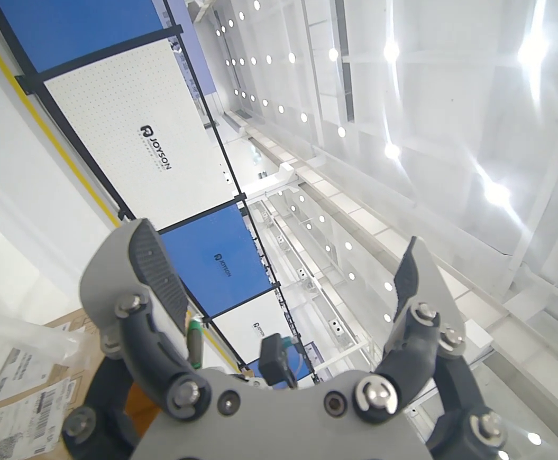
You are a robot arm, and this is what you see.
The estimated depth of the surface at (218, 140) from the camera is 234.5 centimeters.
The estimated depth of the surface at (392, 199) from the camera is 1026.6 centimeters.
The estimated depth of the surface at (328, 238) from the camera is 1238.1 centimeters.
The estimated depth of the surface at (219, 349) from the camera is 356.3 centimeters.
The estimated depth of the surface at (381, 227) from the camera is 1040.9 centimeters.
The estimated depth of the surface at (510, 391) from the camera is 671.2 centimeters.
